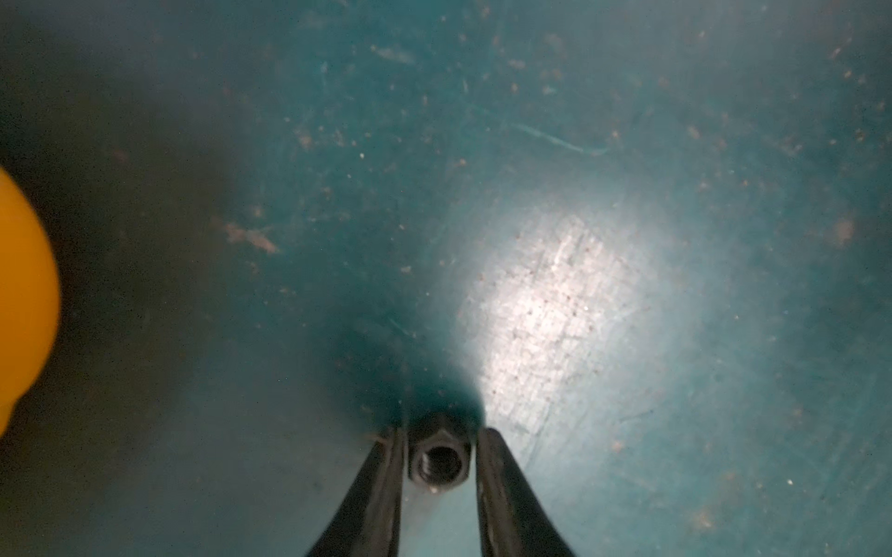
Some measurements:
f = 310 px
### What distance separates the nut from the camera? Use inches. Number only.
3.4

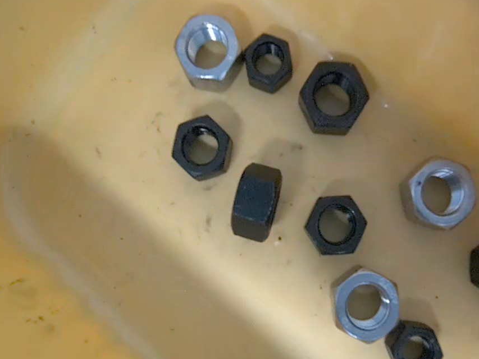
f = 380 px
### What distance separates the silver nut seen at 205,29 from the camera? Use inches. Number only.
5.8

